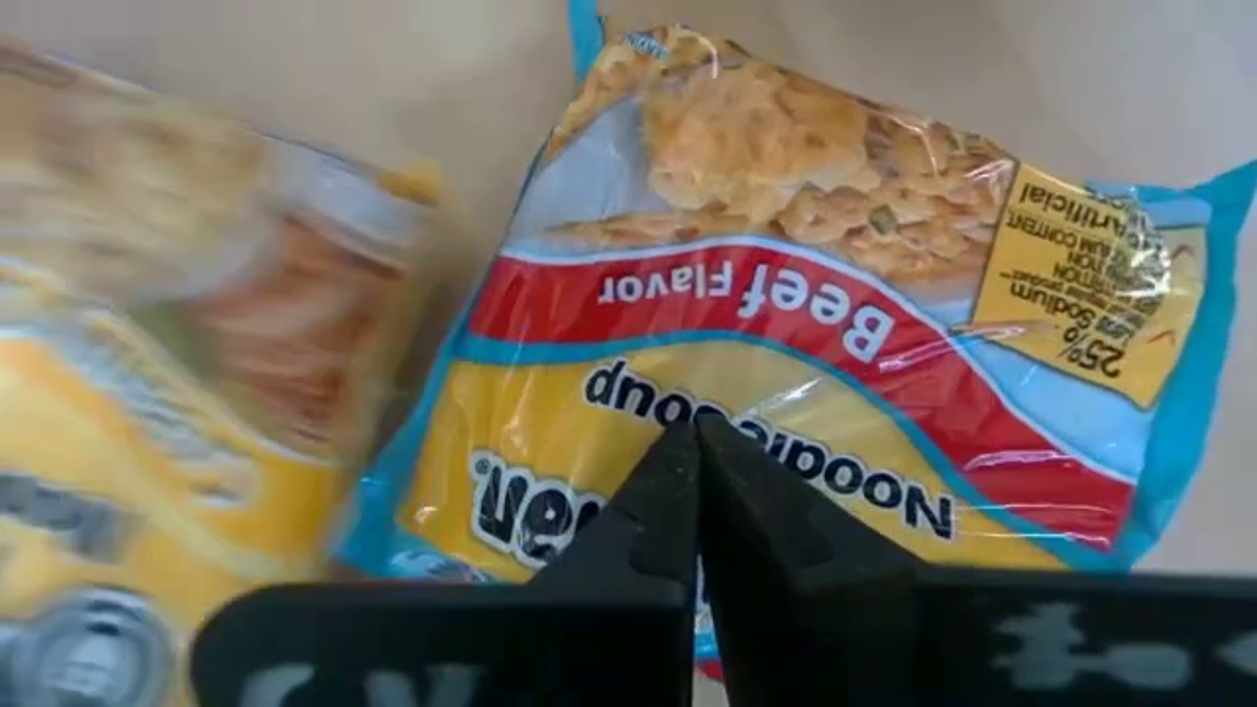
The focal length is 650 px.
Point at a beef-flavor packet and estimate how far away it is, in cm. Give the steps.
Pixel: (825, 374)
Endpoints: (480, 288), (1196, 461)
Apparent size = √((1196 − 480)² + (461 − 288)²) = 737 px
Real size ≈ 13.3 cm
Distance from the camera = focal length × real size ÷ apparent size = 650 × 13.3 ÷ 737 = 11.7 cm
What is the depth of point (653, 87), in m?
0.12
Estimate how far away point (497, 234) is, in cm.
13.8
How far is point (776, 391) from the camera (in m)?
0.11
